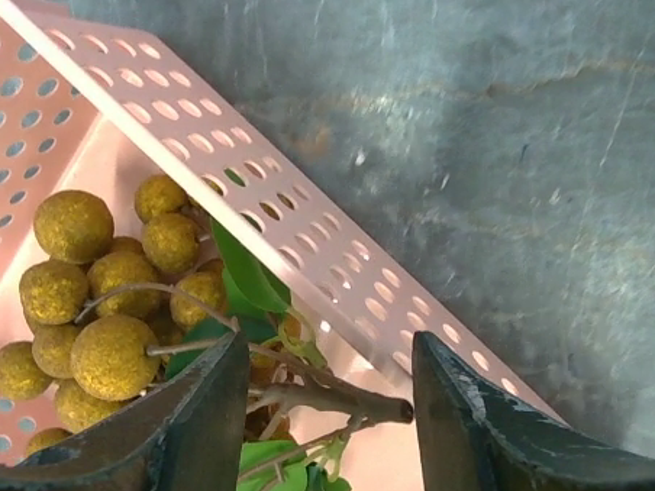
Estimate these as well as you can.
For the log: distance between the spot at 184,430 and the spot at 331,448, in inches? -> The straight-line distance between the spot at 184,430 and the spot at 331,448 is 4.5 inches.
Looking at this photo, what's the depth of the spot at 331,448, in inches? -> The distance from the camera to the spot at 331,448 is 7.5 inches.
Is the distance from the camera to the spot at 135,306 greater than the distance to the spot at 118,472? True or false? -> True
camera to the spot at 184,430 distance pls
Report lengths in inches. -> From the viewpoint of this photo, the spot at 184,430 is 3.4 inches away.
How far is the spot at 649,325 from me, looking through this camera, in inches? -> Relative to the camera, the spot at 649,325 sits at a depth of 8.0 inches.
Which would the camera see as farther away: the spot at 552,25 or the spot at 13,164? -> Of the pair the spot at 552,25 and the spot at 13,164, the one farther out is the spot at 13,164.
